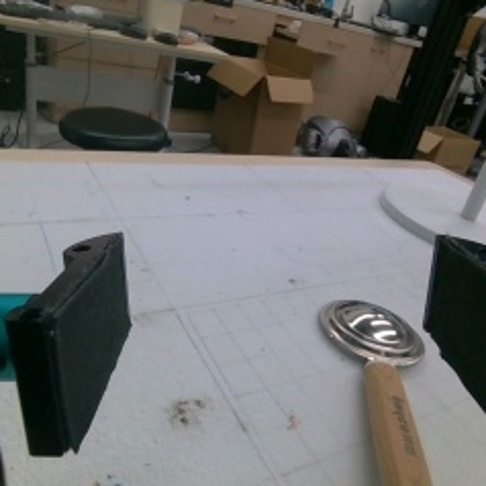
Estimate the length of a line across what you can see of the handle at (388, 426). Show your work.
Actual size: about 2.1 cm
Opposite edges: (373, 431), (412, 419)
Size in pixels = sqrt((412 - 373)^2 + (431 - 419)^2) = 41 px
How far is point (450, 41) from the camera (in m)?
1.47
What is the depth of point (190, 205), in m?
0.44
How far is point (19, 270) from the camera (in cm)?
29.6
